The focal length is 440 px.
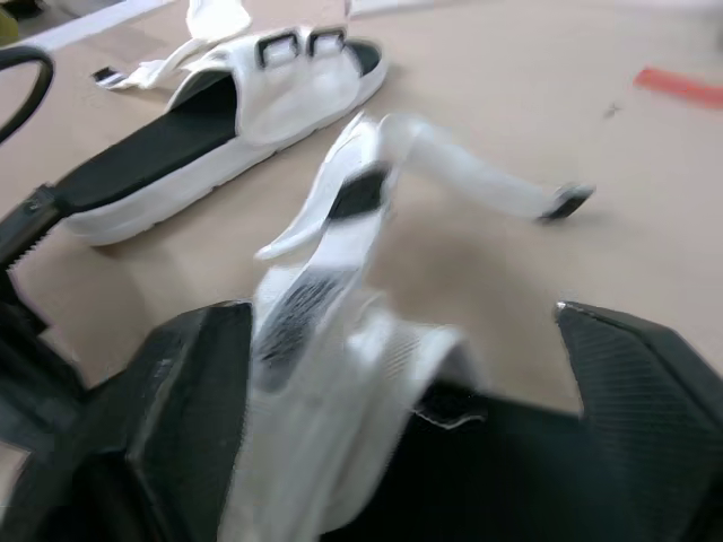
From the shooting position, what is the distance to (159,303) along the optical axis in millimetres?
225

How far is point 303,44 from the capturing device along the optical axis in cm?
26.7

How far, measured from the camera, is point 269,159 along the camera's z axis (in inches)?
11.38

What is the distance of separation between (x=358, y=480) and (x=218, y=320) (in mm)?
50

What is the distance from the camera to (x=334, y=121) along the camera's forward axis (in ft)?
0.997

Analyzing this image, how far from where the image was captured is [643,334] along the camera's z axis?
0.073 meters

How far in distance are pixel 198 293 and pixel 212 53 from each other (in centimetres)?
14.3

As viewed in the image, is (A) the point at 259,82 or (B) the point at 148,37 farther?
(B) the point at 148,37

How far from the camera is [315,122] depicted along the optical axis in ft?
0.959

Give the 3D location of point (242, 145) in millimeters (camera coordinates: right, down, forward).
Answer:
(-73, -79, 267)

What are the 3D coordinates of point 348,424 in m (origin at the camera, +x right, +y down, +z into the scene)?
(-0.003, 0.033, 0.098)

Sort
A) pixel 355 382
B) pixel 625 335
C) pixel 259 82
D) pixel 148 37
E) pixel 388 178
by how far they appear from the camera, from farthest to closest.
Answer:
pixel 148 37
pixel 259 82
pixel 388 178
pixel 355 382
pixel 625 335

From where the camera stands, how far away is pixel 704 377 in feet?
0.212

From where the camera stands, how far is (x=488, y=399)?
127mm

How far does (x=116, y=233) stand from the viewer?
24.4 cm

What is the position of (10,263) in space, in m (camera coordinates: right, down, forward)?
(-0.123, -0.004, 0.151)

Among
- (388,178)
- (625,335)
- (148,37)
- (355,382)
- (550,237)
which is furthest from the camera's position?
(148,37)

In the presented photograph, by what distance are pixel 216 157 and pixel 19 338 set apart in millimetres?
145

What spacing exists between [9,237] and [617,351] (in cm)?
18.5

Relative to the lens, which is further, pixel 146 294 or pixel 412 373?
pixel 146 294

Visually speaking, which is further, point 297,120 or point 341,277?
point 297,120

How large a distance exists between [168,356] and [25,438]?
12.4 centimetres

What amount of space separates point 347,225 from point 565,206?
0.375 feet
